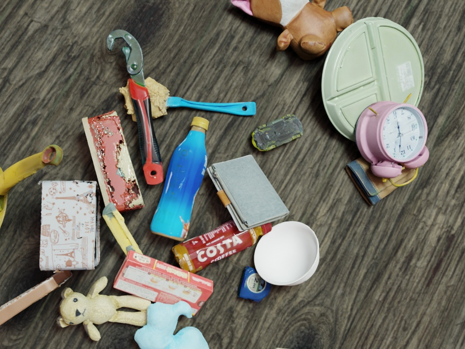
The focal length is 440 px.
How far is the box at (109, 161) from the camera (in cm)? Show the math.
Edges: (98, 115), (126, 211)
True span ≈ 16.9 cm
Apparent span = √((126 − 98)² + (211 − 115)²) = 100 px
Depth = focal length × true span / apparent span = 440 × 16.9 / 100 = 74.4 cm
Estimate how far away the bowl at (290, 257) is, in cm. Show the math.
Edges: (253, 254), (319, 254)
True span ≈ 11.5 cm
Apparent span = 319 − 253 = 66 px
Depth = focal length × true span / apparent span = 440 × 11.5 / 66 = 76.7 cm
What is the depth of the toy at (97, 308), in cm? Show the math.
Edges: (60, 303), (151, 303)
True span ≈ 15.1 cm
Apparent span = 151 − 60 = 91 px
Depth = focal length × true span / apparent span = 440 × 15.1 / 91 = 73.0 cm
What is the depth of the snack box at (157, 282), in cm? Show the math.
Edges: (120, 268), (207, 299)
True span ≈ 15.5 cm
Apparent span = √((207 − 120)² + (299 − 268)²) = 92 px
Depth = focal length × true span / apparent span = 440 × 15.5 / 92 = 74.1 cm
